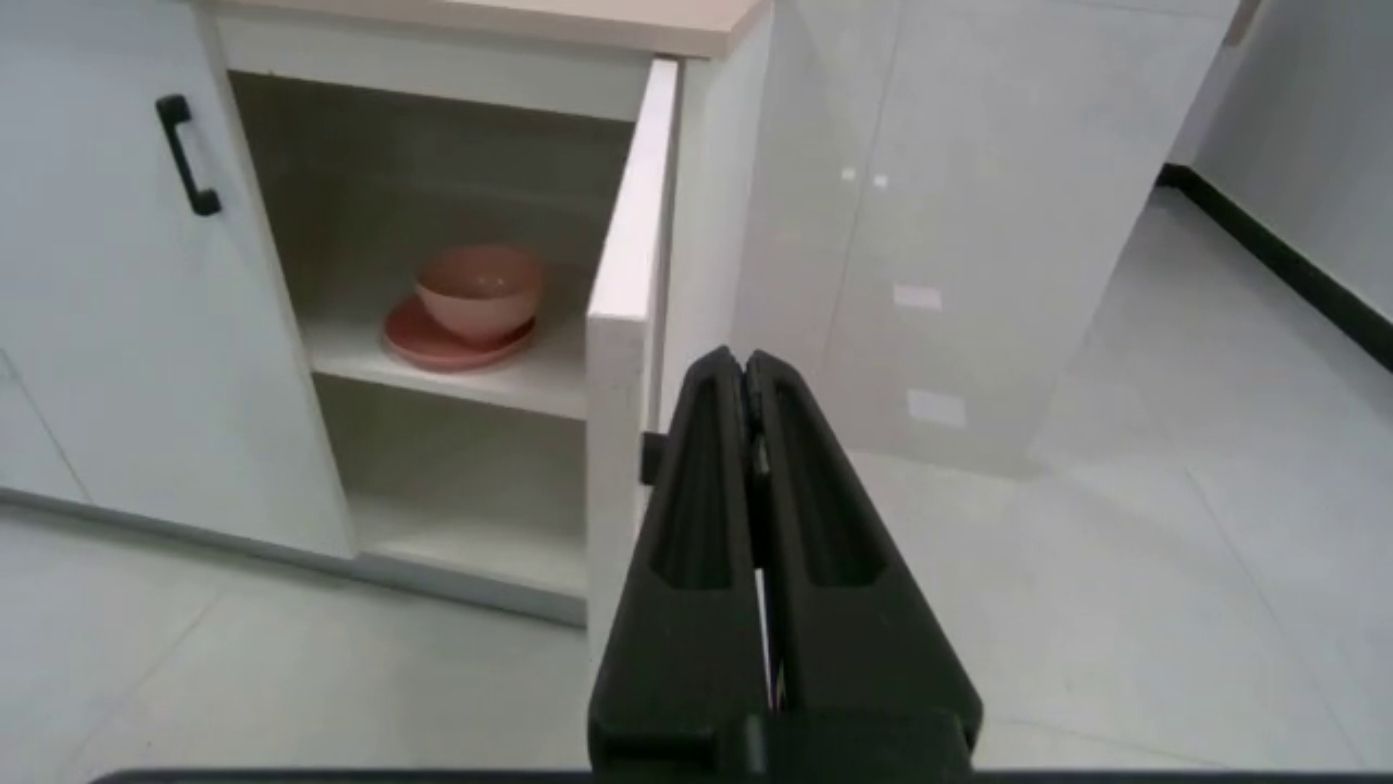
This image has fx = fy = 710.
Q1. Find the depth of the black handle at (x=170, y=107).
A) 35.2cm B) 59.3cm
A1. B)

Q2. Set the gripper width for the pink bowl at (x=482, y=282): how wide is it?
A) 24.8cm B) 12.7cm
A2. B)

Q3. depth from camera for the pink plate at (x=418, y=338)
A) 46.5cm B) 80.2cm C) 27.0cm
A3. B)

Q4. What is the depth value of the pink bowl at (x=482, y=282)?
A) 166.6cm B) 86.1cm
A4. B)

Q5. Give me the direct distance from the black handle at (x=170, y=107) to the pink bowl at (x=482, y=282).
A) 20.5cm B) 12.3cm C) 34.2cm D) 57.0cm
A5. C)

